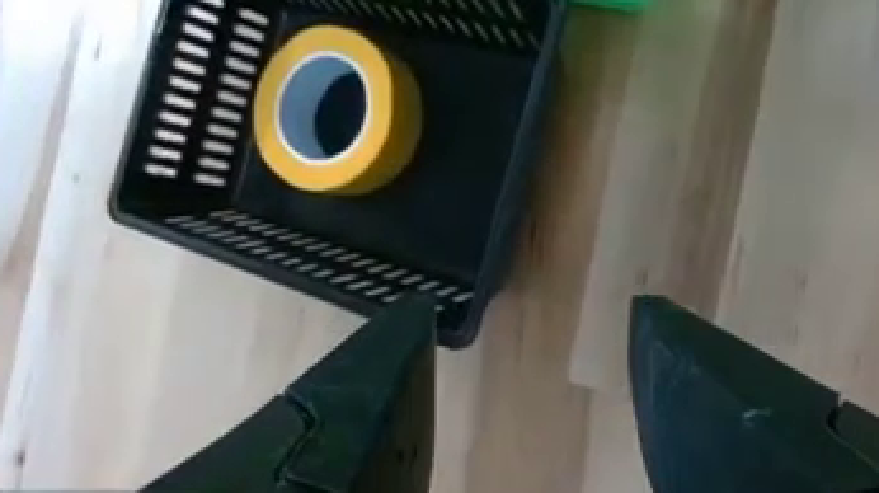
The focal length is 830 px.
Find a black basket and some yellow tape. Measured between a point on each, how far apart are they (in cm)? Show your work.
Black basket: at (407, 240), depth ≈ 31.3 cm
Yellow tape: at (328, 54), depth ≈ 30.6 cm
Difference across the image ≈ 7.5 cm
Depth difference = 31.3 - 30.6 = 0.7 cm
Distance = √(difference across the image² + depth difference²) = √(7.5² + 0.7²) = 7.5 cm
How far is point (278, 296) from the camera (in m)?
0.339
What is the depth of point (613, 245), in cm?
28.5
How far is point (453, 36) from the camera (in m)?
0.306
